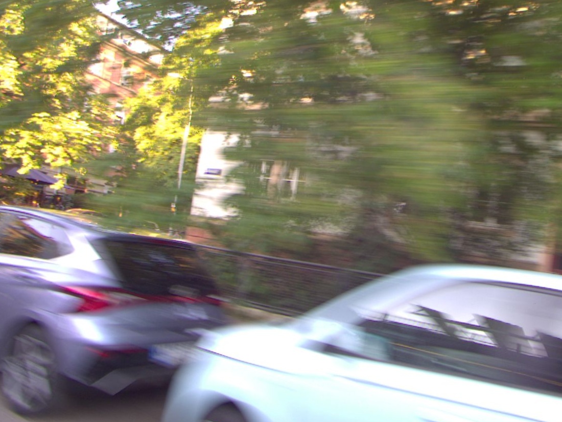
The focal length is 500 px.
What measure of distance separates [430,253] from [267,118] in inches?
70.4

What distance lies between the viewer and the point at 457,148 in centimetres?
272

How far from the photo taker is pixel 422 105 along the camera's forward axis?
115 inches

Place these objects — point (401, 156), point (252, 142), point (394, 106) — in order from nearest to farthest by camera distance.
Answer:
1. point (401, 156)
2. point (252, 142)
3. point (394, 106)

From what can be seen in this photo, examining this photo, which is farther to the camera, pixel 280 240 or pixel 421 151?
pixel 280 240

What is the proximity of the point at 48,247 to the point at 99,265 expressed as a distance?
0.57 metres

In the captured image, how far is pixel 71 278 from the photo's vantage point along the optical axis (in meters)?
3.83

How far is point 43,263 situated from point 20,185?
103ft

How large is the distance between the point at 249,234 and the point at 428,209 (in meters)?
1.09

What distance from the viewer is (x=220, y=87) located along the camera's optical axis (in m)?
3.34

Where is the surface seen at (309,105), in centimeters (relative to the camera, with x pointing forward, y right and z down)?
(424, 25, -85)

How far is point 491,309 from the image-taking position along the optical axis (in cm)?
217

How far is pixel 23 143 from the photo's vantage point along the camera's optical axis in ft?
16.7

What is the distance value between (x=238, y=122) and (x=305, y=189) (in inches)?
24.4

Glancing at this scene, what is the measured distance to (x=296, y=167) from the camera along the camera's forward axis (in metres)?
3.22

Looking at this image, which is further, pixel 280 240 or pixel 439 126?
pixel 280 240

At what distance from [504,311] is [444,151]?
36.9 inches

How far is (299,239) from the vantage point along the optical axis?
3.08 metres

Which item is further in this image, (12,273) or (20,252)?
(20,252)

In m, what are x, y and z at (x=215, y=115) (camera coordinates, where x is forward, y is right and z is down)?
(3.32, -0.41, -0.59)

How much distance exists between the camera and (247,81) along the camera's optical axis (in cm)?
346

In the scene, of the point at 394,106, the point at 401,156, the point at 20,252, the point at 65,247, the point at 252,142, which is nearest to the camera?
the point at 401,156

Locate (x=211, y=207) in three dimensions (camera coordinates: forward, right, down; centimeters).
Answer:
(326, -43, -2)
